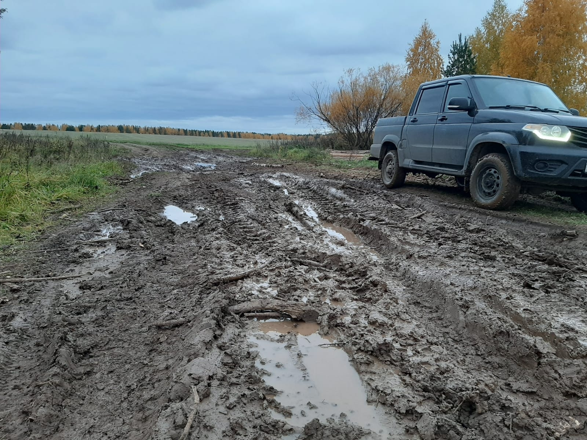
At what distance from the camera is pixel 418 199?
25.6 feet

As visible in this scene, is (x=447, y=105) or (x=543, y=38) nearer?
(x=447, y=105)

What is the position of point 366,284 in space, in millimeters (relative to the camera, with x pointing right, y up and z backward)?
(764, -672, -4195)

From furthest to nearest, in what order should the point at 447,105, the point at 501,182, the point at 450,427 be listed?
the point at 447,105
the point at 501,182
the point at 450,427

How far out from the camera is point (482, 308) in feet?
11.4

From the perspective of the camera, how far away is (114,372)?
2.78 meters

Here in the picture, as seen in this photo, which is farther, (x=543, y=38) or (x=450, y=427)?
(x=543, y=38)

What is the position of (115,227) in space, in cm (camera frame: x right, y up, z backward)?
(-290, -13, -652)

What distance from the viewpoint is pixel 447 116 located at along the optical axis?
25.2 ft

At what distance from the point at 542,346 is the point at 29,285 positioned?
4.69 meters

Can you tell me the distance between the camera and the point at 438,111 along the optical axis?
26.2 ft

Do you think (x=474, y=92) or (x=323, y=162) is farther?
(x=323, y=162)

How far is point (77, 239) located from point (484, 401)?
5454mm

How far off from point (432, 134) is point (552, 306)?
16.9ft

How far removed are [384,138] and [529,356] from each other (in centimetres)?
745

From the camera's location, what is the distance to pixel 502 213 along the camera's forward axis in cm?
630

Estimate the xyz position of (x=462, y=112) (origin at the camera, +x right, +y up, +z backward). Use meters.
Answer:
(3.07, 1.96, -7.30)

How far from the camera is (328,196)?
8.96 m

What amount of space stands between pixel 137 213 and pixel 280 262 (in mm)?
3791

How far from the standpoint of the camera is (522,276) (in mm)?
4078

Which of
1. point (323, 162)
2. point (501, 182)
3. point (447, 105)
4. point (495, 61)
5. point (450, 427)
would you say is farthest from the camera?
point (495, 61)

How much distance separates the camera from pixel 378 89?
2248 centimetres

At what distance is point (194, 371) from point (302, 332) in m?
1.07
